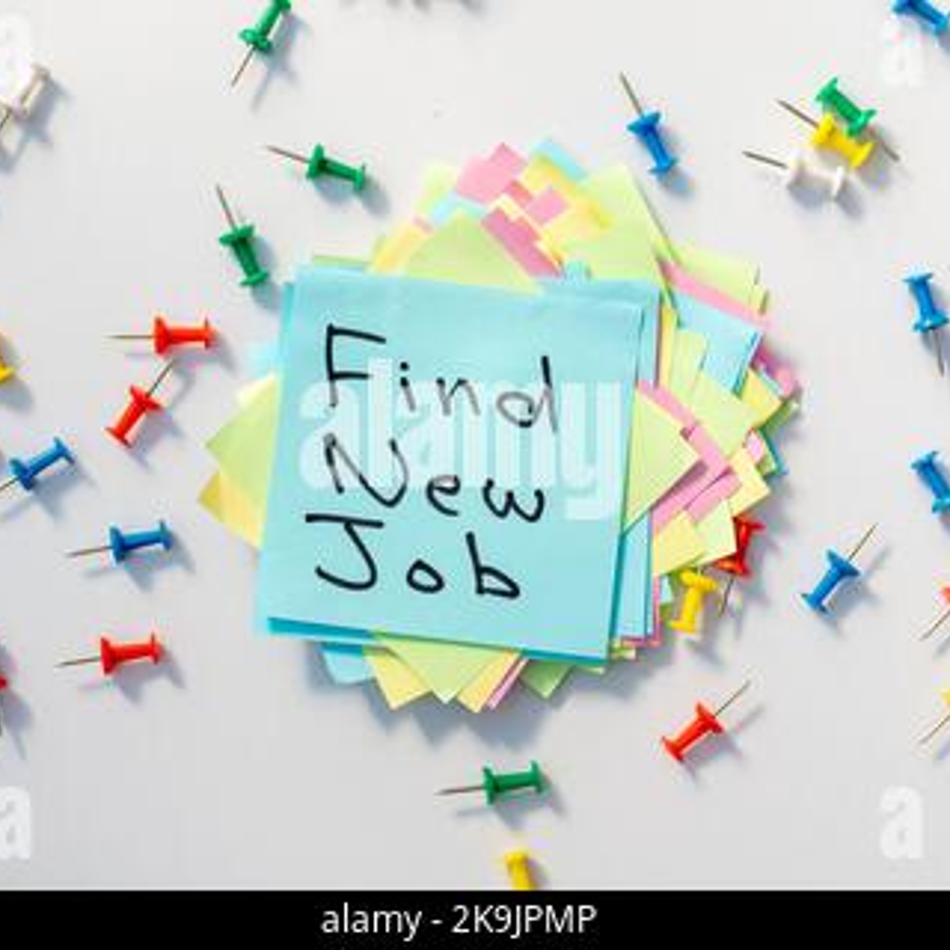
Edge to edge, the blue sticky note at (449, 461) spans 80 mm.
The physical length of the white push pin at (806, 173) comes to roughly 23 mm.
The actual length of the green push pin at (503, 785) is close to 23 mm.
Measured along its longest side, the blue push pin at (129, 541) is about 23 mm.
